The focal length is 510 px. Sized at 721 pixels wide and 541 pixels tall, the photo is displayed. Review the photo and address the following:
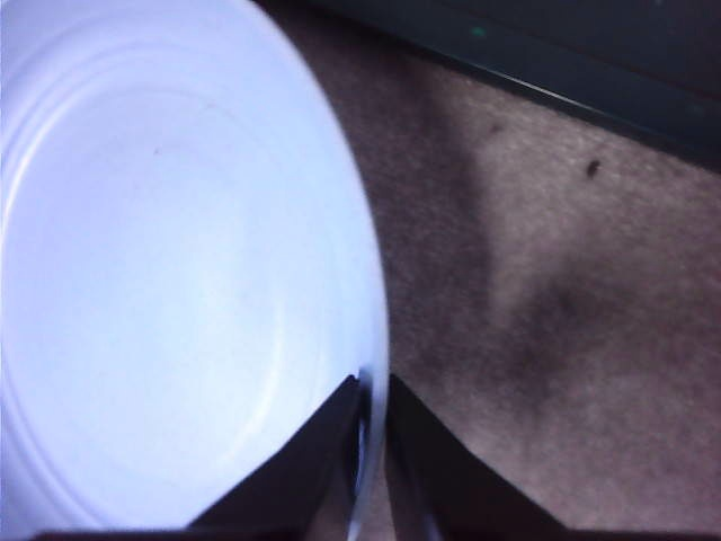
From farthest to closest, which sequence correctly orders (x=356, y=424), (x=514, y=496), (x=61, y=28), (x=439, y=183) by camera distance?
(x=61, y=28)
(x=439, y=183)
(x=356, y=424)
(x=514, y=496)

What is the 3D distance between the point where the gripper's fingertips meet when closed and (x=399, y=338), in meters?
0.017

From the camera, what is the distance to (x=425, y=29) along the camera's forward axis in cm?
12.4

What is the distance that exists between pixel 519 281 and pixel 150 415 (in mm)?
118

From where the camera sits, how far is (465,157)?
0.125m

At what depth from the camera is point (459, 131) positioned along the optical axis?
0.126 m

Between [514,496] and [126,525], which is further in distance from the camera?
[126,525]

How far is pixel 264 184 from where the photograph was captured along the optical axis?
140 millimetres

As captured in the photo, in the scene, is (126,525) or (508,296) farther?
(126,525)

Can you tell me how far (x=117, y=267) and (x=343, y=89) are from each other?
8.9 cm

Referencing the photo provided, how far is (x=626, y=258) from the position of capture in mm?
112

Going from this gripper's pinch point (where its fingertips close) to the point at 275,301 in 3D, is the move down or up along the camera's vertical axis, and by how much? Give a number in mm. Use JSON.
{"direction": "up", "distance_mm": 21}

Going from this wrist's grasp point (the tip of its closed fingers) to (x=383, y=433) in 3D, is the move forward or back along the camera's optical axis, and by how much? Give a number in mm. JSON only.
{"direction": "back", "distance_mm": 18}

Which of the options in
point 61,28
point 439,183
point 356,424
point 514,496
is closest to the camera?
point 514,496

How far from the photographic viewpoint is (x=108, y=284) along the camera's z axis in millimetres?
161

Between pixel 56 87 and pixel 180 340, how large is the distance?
8.8 centimetres

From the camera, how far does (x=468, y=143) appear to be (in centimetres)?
12.5

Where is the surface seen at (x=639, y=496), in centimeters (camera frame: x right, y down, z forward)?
(6.0, 5.0, 11.3)

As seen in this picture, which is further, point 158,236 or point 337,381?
point 158,236

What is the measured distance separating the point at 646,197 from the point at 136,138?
138 millimetres

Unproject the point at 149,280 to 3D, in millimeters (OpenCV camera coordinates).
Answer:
(-67, 3, 155)

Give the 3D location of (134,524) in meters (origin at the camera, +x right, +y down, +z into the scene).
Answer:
(-0.075, 0.081, 0.162)

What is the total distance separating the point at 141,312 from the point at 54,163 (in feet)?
0.189

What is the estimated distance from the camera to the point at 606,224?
114 millimetres

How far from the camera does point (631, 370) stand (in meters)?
0.113

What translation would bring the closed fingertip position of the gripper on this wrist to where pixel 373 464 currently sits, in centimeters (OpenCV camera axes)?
(0.0, 1.1, -1.8)

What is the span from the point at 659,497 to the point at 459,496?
6.7cm
